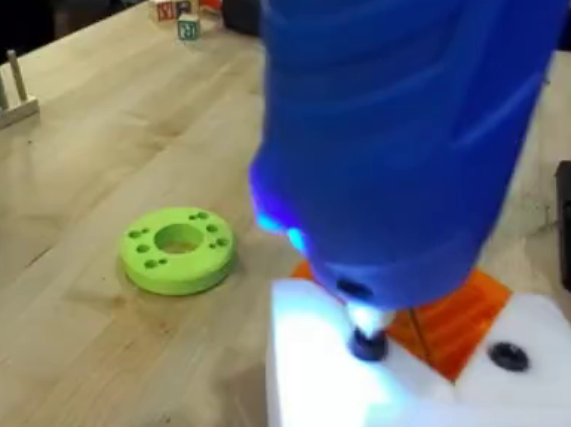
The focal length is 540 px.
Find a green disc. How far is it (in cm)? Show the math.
Position in the image: (175, 249)
Edge pixels: (120, 251), (233, 251)
Apparent span = 233 - 120 = 113 px
Real span ≈ 8.4 cm
Depth = focal length × real span / apparent span = 540 × 8.4 / 113 = 40.1 cm
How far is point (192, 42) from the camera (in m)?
0.84
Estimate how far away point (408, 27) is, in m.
0.08
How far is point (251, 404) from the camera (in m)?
0.32
